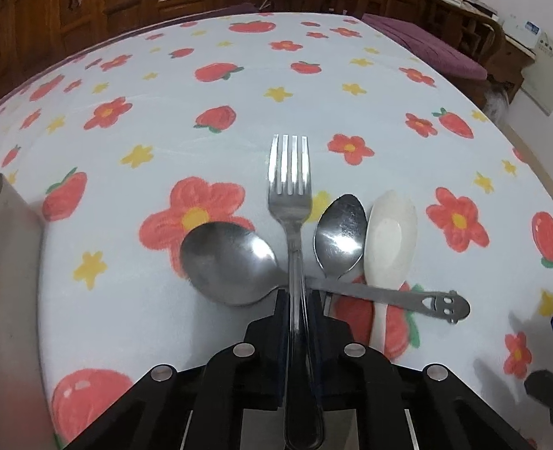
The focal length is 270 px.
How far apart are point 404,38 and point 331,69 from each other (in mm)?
650

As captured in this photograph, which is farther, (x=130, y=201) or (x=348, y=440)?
(x=130, y=201)

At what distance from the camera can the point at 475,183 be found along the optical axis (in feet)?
0.60

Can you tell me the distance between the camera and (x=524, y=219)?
6.57 inches

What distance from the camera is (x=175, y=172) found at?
0.574 ft

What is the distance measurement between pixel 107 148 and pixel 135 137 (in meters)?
0.03

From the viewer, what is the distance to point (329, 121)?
0.21 meters

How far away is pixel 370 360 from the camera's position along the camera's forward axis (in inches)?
2.76

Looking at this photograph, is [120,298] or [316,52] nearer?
[120,298]

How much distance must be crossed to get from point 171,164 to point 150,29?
0.94 m

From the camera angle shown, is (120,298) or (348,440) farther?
(120,298)

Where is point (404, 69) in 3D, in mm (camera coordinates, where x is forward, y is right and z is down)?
(296, 173, -219)

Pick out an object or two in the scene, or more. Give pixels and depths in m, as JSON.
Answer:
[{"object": "smaller steel spoon", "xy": [340, 235], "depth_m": 0.142}, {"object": "smiley handle", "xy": [230, 262], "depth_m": 0.130}, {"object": "steel fork", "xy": [291, 184], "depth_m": 0.170}, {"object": "white spoon", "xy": [391, 235], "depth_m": 0.141}]

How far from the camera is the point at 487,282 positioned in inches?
5.35

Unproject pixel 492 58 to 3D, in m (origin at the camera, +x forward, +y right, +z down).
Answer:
(0.650, 0.854, -0.695)

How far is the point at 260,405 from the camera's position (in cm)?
6.5

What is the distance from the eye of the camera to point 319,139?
19.6 cm

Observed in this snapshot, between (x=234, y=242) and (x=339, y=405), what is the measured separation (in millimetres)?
92
